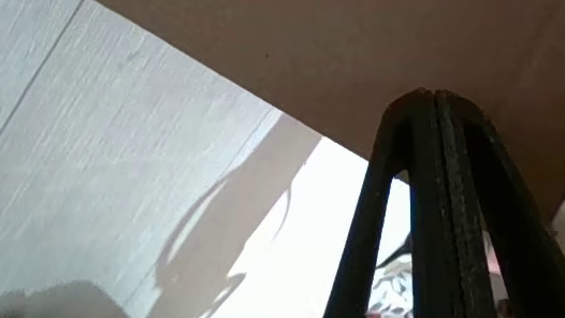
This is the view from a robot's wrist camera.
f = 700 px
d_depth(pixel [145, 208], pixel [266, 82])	22.8 cm
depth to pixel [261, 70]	16.4 cm
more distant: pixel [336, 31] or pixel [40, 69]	Pixel [40, 69]
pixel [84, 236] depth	36.7 cm
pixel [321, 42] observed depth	16.0 cm
